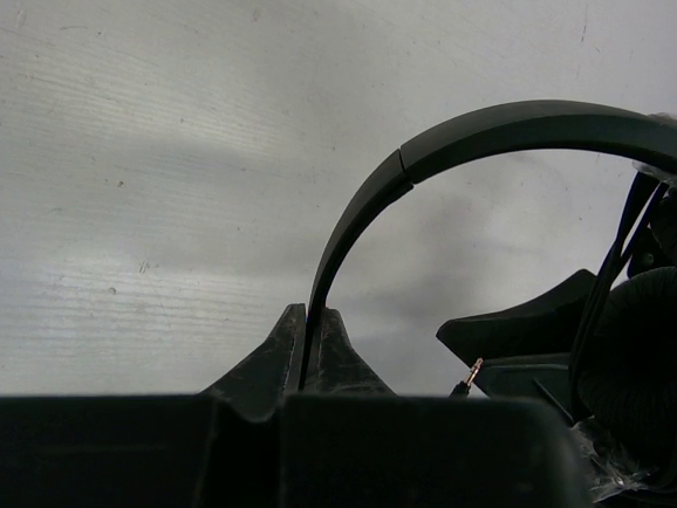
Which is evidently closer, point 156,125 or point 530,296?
point 156,125

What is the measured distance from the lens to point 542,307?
0.29m

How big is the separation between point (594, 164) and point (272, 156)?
0.40 metres

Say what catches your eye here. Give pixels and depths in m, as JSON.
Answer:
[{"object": "padded earcup", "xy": [657, 366], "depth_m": 0.152}, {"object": "thin headband", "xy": [480, 128], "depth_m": 0.099}]

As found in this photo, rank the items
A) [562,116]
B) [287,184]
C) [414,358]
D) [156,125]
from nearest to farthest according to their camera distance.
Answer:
[562,116], [156,125], [287,184], [414,358]

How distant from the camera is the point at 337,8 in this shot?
0.937ft

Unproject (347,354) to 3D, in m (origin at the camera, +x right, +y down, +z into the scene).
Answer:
(0.002, 0.022, 0.101)

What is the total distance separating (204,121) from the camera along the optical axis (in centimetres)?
25.0

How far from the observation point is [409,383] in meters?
0.39

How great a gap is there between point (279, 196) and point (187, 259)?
6.8 centimetres

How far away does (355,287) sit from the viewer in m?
0.34

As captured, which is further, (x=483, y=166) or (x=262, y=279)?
(x=483, y=166)

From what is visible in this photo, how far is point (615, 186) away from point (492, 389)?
42.8 cm

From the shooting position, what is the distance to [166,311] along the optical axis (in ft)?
0.85

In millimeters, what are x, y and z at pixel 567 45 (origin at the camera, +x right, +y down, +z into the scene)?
(215, -196, 435)

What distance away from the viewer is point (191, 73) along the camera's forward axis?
0.24 m

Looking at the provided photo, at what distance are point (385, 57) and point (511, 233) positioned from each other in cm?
21.4

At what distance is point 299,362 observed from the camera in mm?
97
